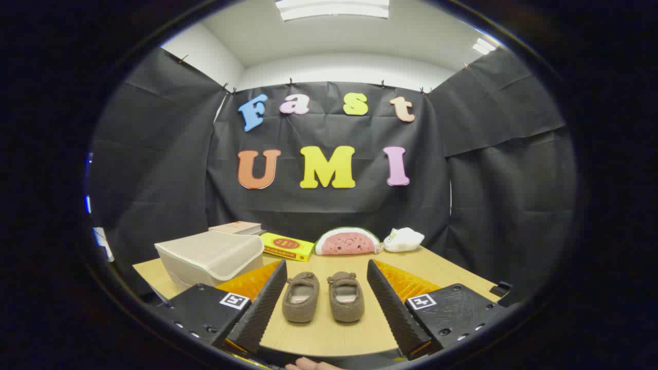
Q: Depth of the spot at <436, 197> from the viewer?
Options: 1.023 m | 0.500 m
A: 1.023 m
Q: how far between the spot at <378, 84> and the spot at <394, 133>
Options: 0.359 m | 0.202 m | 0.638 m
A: 0.638 m
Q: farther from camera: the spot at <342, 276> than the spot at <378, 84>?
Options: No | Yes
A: No
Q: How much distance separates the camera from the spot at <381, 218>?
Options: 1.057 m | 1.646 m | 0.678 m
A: 1.057 m
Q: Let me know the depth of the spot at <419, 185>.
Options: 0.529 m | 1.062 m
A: 1.062 m
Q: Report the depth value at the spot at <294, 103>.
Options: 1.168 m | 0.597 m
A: 1.168 m
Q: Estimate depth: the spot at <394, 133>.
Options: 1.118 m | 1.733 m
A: 1.118 m
